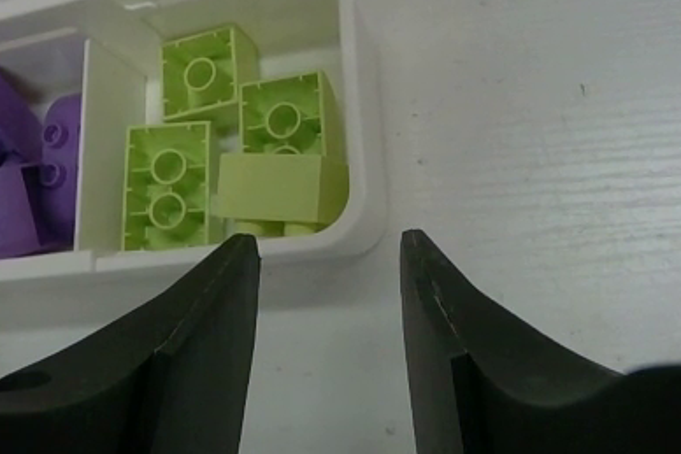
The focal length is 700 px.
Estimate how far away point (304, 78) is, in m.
0.240
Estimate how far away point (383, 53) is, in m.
0.261
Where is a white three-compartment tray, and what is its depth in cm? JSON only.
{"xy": [86, 37], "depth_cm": 25.3}
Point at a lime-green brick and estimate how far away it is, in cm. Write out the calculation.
Position in the image: (206, 65)
Edges: (162, 77), (257, 77)
Apparent size = 257 - 162 = 95 px
Real size: about 3.6 cm
Distance = focal length * real size / apparent size = 700 * 3.6 / 95 = 26.5 cm
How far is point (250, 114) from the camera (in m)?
0.243
